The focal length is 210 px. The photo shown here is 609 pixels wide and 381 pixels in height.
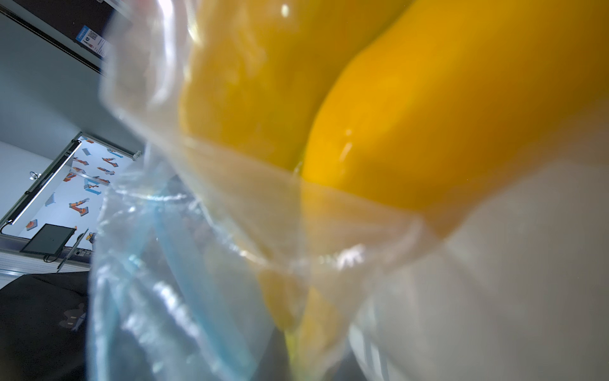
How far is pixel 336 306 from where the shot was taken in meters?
0.11

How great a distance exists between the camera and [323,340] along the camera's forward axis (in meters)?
0.11

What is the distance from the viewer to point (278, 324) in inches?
4.67

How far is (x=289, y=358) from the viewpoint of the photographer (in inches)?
4.26
